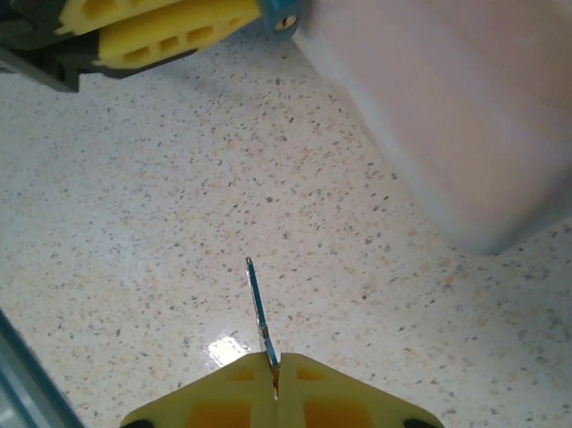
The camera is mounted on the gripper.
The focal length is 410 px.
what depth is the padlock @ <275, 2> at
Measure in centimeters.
12.1 centimeters
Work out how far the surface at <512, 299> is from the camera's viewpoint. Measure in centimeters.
16.7 centimeters
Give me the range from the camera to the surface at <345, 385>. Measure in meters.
0.074 meters
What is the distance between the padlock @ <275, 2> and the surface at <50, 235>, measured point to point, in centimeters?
28.6 centimeters
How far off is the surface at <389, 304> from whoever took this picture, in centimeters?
18.8 centimeters
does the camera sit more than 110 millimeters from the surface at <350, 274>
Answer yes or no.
yes
